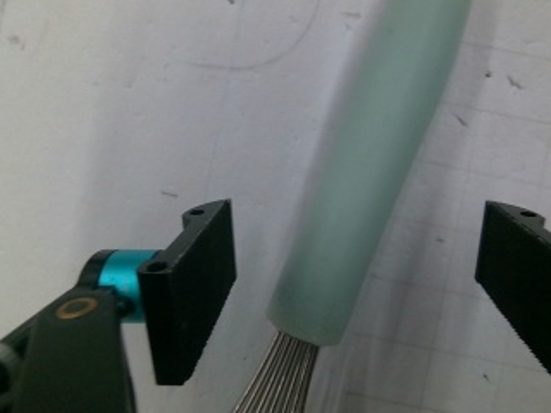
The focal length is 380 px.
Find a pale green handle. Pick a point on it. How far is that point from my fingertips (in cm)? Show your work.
Where the fingertips would meet: at (352, 231), depth: about 11.4 cm
Pale green handle: at (395, 93), depth: about 9.7 cm
Forward = object depth - fingertip depth = 9.7 - 11.4 = -1.7 cm
Right of the fingertips: about 1.0 cm
Down from the fingertips: about -3.7 cm
Straight-line distance = sqrt(forward^2 + right^2 + down^2) = sqrt((-1.7)^2 + 1.0^2 + (-3.7)^2) = 4.2 cm
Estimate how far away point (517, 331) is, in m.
0.081
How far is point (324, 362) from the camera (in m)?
0.122
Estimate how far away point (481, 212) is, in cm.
11.9
